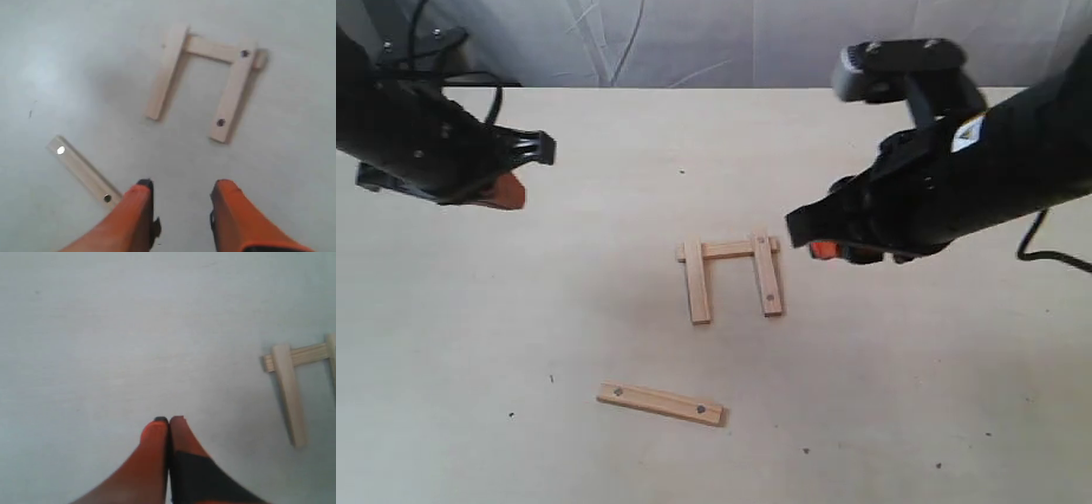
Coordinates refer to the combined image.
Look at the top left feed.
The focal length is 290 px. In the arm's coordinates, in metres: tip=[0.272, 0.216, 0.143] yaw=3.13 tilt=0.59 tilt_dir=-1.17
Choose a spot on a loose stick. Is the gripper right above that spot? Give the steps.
Loose stick: at (82, 171)
Going straight down, the gripper lands at: (225, 187)
Error right in the picture: about -0.148 m
Error up in the picture: about 0.013 m
Picture right, in the arm's axes = (cos(yaw), sin(yaw)) = (cos(3.13), sin(3.13)) = (-1.000, 0.012)
Picture up, in the arm's axes = (-sin(yaw), cos(yaw)) = (-0.012, -1.000)
Move = error right * picture right + error up * picture up = -0.148 * (-1.000, 0.012) + 0.013 * (-0.012, -1.000) = (0.148, -0.015) m
New position = tip + move = (0.272, 0.216) + (0.148, -0.015) = (0.420, 0.201) m
Distance to move = sqrt(0.148^2 + (-0.015)^2) = 0.149 m
Lined up (within 0.02 m)? 0.149 >= 0.02, so no
